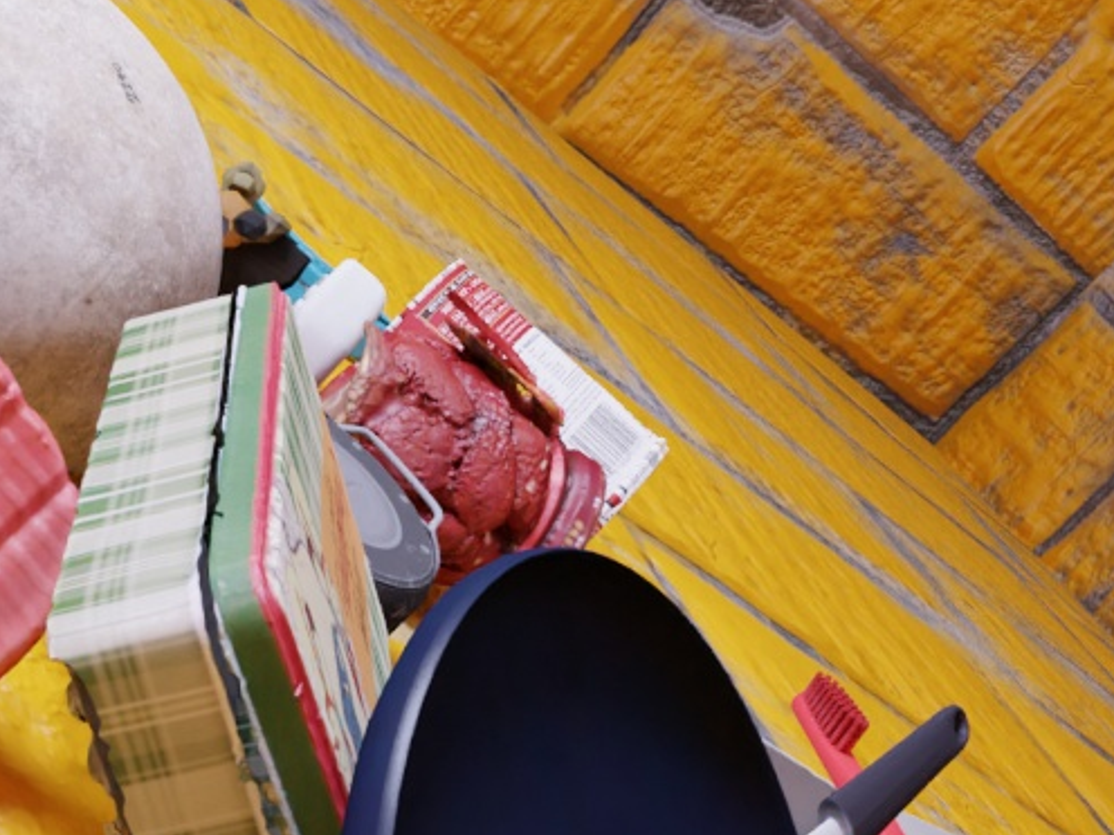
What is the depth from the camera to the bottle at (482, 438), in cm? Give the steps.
Edges: (405, 313), (543, 546)
Real size across the line of sight ≈ 9.8 cm
Apparent size = √((543 − 405)² + (546 − 313)²) = 271 px
Focal length ≈ 2060 px
Depth = focal length × real size / apparent size = 2060 × 9.8 / 271 = 74.5 cm
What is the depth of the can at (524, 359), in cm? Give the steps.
Edges: (432, 279), (641, 487)
Real size across the line of sight ≈ 12.3 cm
Apparent size = √((641 − 432)² + (487 − 279)²) = 295 px
Depth = focal length × real size / apparent size = 2060 × 12.3 / 295 = 85.9 cm
